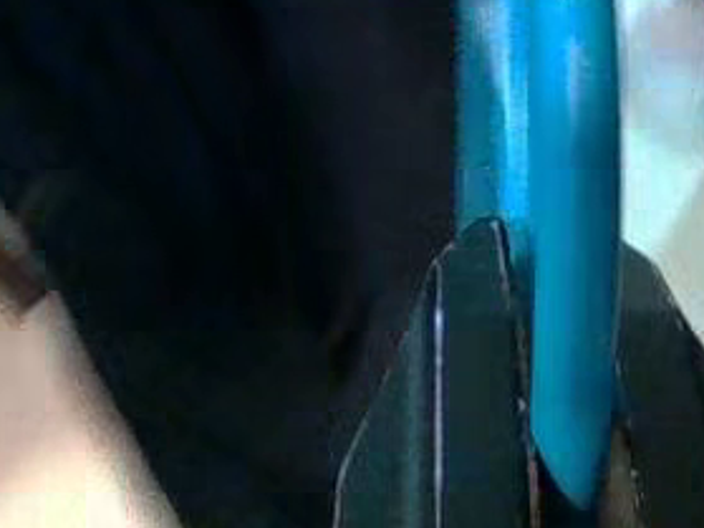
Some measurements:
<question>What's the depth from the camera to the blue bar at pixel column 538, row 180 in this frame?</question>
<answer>Around 6.7 centimeters.</answer>
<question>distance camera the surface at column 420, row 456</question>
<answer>7.1 centimeters or so.</answer>
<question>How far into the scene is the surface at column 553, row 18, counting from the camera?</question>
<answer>Around 6.6 centimeters.</answer>
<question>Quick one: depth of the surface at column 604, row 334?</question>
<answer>Maybe 6.9 centimeters.</answer>
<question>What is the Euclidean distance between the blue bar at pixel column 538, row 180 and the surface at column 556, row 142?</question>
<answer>Just about 0.3 centimeters.</answer>
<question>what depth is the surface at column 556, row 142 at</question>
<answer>Close to 6.6 centimeters.</answer>
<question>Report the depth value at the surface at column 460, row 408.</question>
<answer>Estimated at 7.2 centimeters.</answer>
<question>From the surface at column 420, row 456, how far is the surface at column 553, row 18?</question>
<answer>Estimated: 3.1 centimeters.</answer>
